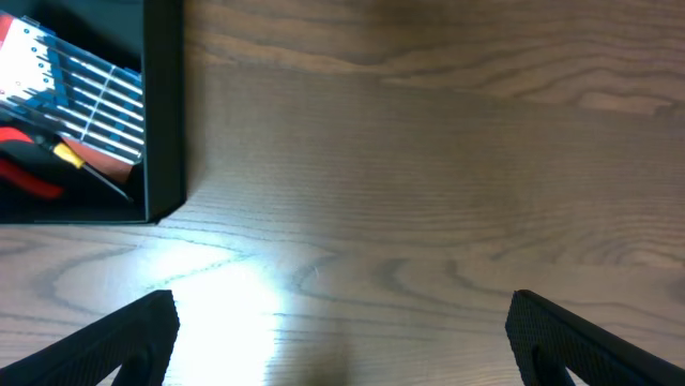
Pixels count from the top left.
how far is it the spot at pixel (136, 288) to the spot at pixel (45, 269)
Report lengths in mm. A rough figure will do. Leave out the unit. 82
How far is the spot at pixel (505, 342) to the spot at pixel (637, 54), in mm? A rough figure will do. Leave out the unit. 357
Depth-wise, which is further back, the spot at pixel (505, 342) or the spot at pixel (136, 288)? spot at pixel (505, 342)
